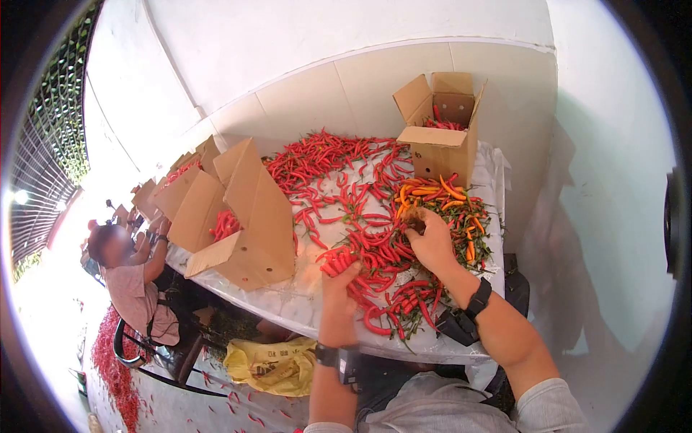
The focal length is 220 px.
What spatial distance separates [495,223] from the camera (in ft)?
1.399

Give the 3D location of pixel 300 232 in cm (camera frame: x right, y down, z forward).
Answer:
(-12.2, 2.6, 60.3)

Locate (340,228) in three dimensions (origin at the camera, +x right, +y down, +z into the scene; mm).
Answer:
(-11, 13, 567)

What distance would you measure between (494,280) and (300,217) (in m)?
0.525

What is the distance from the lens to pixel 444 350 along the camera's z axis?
0.984ft

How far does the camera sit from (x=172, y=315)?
77.9 centimetres

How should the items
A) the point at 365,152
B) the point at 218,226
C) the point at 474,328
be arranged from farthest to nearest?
the point at 365,152, the point at 218,226, the point at 474,328

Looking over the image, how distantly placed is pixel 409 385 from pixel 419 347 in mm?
159

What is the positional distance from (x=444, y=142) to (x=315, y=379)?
19.39 inches

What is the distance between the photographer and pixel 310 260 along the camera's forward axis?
0.525m

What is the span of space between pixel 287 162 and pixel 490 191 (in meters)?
0.747

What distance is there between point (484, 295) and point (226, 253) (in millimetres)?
409

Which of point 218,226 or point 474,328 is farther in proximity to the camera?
point 218,226

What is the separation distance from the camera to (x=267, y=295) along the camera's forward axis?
49.3 cm

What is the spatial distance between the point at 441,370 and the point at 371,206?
0.455 m

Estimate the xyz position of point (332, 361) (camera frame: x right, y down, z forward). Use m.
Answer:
(-0.020, 0.228, 0.316)

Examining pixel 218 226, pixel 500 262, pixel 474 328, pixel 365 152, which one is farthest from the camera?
pixel 365 152

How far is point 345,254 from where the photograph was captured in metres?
0.371

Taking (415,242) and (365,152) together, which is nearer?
(415,242)

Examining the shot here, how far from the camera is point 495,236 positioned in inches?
15.99

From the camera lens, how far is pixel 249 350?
2.748 feet

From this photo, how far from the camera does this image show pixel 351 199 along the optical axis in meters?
0.629
